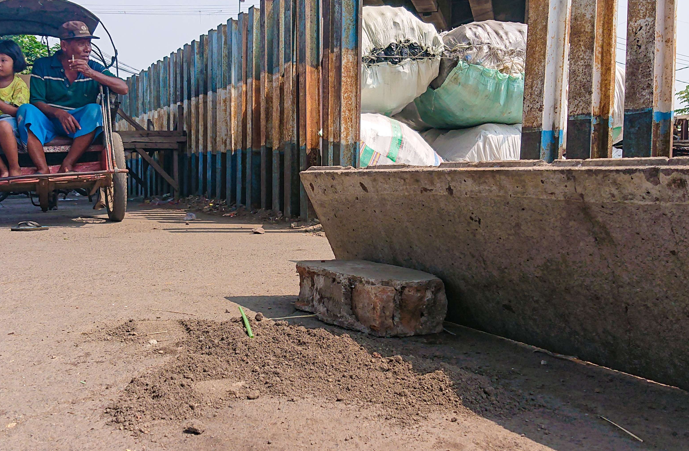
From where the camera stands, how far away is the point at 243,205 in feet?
27.5

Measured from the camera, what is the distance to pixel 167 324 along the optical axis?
2.66 metres

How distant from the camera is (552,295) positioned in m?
2.13

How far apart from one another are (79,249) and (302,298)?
108 inches

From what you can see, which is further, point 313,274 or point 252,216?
point 252,216

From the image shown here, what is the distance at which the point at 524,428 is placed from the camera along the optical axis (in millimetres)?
1731

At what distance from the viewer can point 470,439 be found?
5.43 ft

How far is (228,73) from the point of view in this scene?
29.1ft

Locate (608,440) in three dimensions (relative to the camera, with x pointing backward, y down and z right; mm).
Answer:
(-1659, 582, 716)

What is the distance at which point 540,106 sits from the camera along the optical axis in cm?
428

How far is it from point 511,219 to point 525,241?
0.09 m

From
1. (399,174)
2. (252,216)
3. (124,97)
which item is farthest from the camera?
(124,97)

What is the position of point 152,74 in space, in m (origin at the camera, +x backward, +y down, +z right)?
(-13.04, -3.21, -4.07)

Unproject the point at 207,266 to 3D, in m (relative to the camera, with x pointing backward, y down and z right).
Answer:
(-4.17, 0.28, -0.93)

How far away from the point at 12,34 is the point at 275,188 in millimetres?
3558

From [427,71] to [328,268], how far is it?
5191 millimetres

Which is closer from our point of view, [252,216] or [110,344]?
[110,344]

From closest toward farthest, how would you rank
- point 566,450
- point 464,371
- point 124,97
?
point 566,450 < point 464,371 < point 124,97

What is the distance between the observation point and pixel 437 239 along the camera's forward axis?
2.52 meters

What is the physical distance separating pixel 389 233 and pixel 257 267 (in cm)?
160

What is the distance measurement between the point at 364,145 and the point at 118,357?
4832 millimetres

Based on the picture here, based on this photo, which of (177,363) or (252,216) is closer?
(177,363)

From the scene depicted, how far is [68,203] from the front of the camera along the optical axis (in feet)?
36.1
